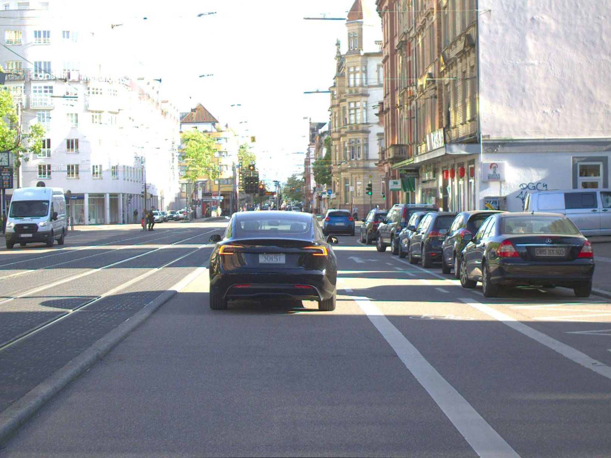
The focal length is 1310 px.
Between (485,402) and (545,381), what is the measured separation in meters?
1.50

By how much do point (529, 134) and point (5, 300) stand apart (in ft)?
118

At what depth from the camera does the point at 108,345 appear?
13.3 meters

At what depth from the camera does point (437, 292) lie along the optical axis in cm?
2343

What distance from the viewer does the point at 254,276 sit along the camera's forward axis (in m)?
17.7

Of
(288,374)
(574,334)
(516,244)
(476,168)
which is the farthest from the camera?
(476,168)

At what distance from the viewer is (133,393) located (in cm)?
1026

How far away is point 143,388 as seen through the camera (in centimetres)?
1057

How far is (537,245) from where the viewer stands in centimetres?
2147

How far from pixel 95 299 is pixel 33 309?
1885 mm

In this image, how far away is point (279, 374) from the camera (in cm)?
1164

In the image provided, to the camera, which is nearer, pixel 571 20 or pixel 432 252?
pixel 432 252

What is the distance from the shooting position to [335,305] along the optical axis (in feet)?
60.8

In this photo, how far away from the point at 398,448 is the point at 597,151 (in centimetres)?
4617

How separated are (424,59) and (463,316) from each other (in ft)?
207

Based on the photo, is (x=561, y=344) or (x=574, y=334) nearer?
(x=561, y=344)

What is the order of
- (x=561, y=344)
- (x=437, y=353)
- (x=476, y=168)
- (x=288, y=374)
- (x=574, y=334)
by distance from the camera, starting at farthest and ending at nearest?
1. (x=476, y=168)
2. (x=574, y=334)
3. (x=561, y=344)
4. (x=437, y=353)
5. (x=288, y=374)

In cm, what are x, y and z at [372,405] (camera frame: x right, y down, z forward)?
(50, 131, 977)

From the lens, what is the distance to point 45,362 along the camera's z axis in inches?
468

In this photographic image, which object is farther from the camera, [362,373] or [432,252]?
[432,252]

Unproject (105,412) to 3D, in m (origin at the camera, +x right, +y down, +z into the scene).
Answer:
(-1.43, 1.31, 9.36)

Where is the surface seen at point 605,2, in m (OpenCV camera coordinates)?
(12.09, -9.06, 52.74)

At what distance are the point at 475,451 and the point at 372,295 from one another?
13.7 metres
